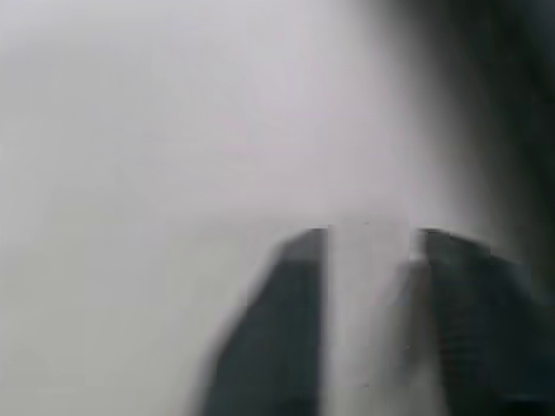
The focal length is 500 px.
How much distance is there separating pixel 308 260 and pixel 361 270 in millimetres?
22

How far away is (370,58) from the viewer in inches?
4.86

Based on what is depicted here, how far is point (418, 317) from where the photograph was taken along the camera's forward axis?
0.303 ft

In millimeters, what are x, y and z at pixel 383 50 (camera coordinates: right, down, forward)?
(27, -40, 124)

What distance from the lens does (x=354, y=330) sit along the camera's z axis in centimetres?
9.2

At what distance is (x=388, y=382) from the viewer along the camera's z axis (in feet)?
0.286

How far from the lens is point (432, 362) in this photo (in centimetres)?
8.8

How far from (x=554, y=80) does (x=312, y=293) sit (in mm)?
59

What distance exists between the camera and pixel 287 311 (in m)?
0.070

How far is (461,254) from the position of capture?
7.7 cm

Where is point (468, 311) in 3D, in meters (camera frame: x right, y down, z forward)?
(0.026, 0.014, 0.066)

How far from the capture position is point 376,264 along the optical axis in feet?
0.320

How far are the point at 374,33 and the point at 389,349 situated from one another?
0.263ft

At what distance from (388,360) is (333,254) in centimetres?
2.3

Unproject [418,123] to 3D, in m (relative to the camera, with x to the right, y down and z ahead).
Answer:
(0.033, -0.019, 0.113)

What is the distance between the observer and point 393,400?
86mm
